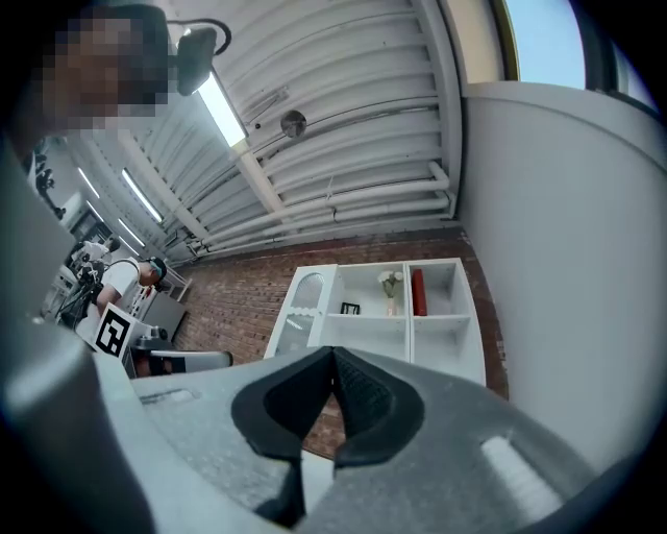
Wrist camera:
(1) Where in the image do you see a red book, and how far from the camera (in m)?
Solution: <417, 293>, 0.70 meters
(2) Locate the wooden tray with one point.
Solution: wooden tray not found
(3) Work out how far pixel <272, 278> is from pixel <421, 302>. Measure in m.
Solution: 1.50
